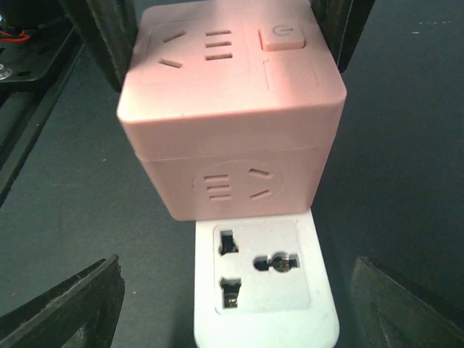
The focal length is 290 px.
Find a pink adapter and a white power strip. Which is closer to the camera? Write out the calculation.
Pink adapter: pixel (234, 93), depth ≈ 7.2 cm
White power strip: pixel (263, 293), depth ≈ 9.7 cm
Comparison: 7.2 < 9.7
Closer: pink adapter
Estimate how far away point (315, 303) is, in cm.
9.4
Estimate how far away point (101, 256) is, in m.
0.142
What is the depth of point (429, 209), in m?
0.149
